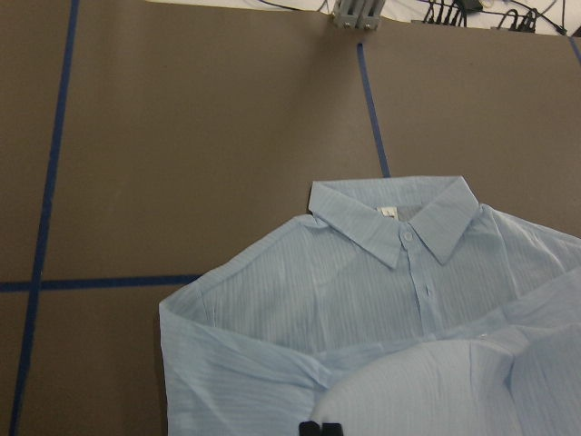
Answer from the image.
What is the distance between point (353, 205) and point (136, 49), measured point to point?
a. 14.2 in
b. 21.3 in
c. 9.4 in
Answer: a
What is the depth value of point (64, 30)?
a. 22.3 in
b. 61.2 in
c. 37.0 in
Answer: a
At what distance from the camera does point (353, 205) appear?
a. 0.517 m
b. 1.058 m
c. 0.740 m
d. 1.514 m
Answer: a
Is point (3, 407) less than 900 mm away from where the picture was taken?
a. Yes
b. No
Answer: a
